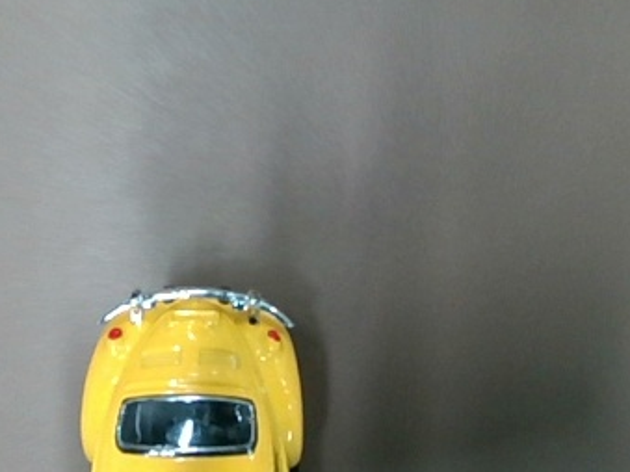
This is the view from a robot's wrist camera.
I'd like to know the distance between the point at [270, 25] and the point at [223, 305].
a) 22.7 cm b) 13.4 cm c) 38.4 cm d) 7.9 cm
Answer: d) 7.9 cm
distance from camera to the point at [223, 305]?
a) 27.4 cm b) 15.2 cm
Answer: b) 15.2 cm
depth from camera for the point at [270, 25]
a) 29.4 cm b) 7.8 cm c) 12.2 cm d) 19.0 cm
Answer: d) 19.0 cm
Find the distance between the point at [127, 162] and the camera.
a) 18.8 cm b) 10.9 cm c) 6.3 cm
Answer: a) 18.8 cm
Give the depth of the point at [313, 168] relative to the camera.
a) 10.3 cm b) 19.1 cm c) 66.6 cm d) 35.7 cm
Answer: b) 19.1 cm
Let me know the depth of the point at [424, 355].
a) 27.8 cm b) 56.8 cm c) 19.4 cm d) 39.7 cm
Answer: c) 19.4 cm
